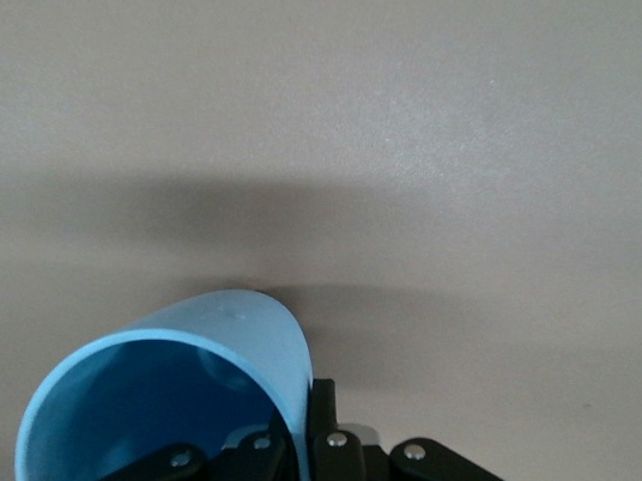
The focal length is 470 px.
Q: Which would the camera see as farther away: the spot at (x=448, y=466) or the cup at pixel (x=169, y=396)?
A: The cup at pixel (x=169, y=396)
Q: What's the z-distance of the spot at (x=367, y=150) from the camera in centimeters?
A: Roughly 21.0 cm
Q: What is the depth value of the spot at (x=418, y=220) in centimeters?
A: Roughly 21.4 cm
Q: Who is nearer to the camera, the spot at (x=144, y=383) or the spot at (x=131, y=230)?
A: The spot at (x=144, y=383)
